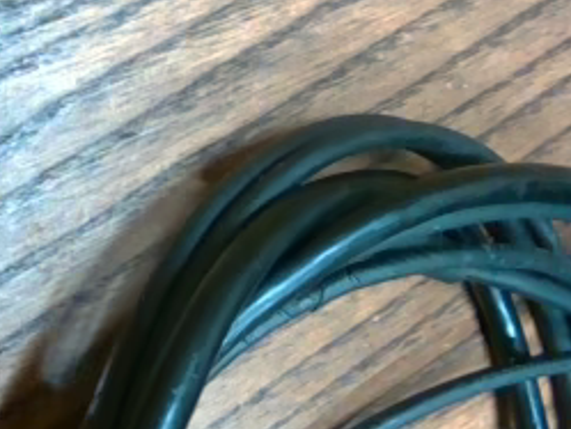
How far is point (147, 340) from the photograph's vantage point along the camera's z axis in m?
0.09

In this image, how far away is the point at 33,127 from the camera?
0.282 feet

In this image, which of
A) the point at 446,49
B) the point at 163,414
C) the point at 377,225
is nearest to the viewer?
the point at 163,414

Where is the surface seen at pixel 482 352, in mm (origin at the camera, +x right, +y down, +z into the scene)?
(32, 23, 134)

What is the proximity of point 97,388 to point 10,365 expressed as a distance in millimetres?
12

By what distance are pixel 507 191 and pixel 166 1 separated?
5.6cm

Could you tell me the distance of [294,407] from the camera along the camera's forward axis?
113 mm

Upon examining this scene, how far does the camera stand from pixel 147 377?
8.6 cm

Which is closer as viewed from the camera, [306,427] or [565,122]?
[306,427]

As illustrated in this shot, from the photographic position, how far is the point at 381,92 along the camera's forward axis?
0.12 metres

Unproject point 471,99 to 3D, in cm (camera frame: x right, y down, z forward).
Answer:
(2.8, -1.8, 12.7)

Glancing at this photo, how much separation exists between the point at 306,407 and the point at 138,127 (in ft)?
0.16

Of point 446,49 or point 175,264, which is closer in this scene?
point 175,264

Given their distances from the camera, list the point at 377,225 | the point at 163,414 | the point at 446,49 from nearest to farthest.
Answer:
the point at 163,414 → the point at 377,225 → the point at 446,49

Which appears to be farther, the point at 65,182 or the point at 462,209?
the point at 462,209

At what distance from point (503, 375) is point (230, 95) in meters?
0.07

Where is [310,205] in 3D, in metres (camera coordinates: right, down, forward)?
(0.003, -0.001, 0.101)

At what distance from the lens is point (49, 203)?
88 millimetres

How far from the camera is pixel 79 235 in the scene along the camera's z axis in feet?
0.30

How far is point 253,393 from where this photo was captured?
108 millimetres

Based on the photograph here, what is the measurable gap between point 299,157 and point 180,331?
0.03 metres

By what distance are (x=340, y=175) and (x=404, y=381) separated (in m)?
0.04

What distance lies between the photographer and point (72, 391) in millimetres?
92
